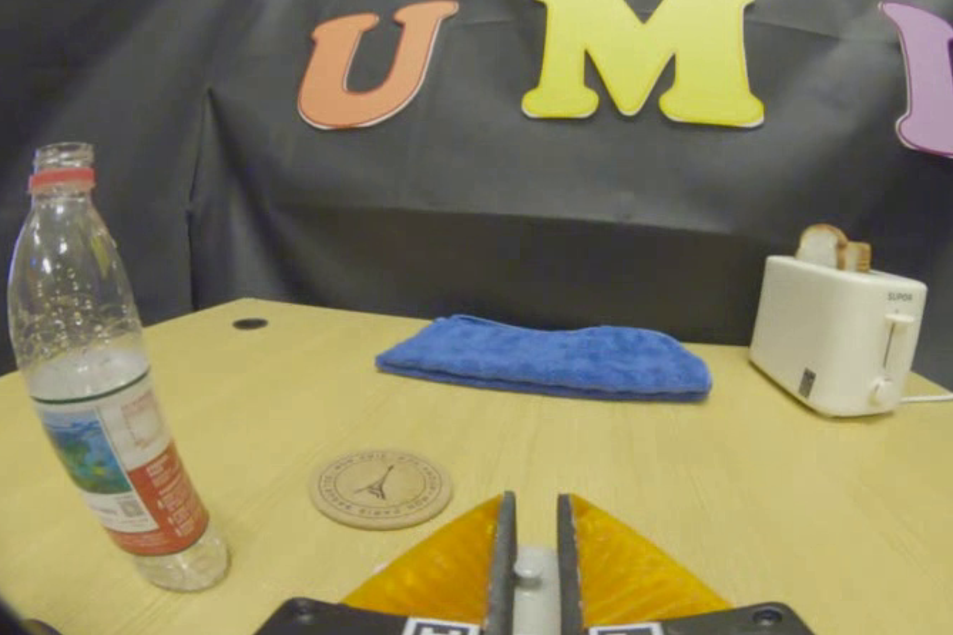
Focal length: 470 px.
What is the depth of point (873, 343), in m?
0.376
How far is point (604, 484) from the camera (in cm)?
30.6
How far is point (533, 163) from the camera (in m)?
0.657
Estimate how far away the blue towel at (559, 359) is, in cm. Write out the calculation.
True span: about 35.9 cm
Edge pixels: (394, 347), (707, 370)
Apparent span = sqrt((707 - 394)^2 + (370 - 347)^2) = 314 px
Depth = focal length * true span / apparent span = 470 * 35.9 / 314 = 53.7 cm
